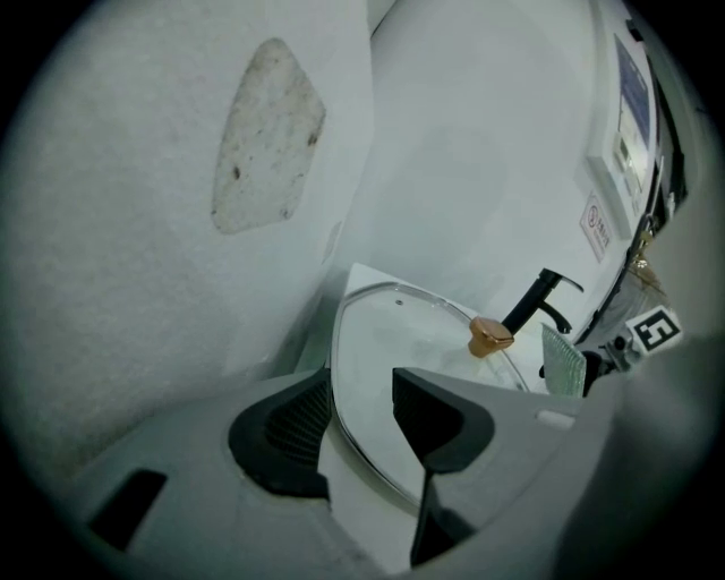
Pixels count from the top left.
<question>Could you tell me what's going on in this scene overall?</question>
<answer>A gripper with dark, ridged fingers is pointed toward a rounded white fixture with a shiny rim, set between pale walls. Near it are a black fitting with an orange-brown piece at its end, a pale green ridged piece and a black-and-white square marker. A sign and a panel are on the wall to the right, and a speckled beige patch is on the left.</answer>
<question>The spot at pixel (469, 231) closer than 600 millimetres to the lens?</question>
<answer>Yes</answer>
<question>Distance to the spot at pixel (455, 239) exceeds distance to the spot at pixel (330, 239) by how much? A rough figure will do. Say it as you would aloud.</question>
<answer>Ninety millimetres</answer>
<question>Need the farther of the spot at pixel (363, 175) and the point at (378, 340) from the camera.</question>
<answer>The spot at pixel (363, 175)</answer>
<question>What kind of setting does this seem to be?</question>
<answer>A white-walled corner with a curved white fixture</answer>
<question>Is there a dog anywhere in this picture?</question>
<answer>No</answer>
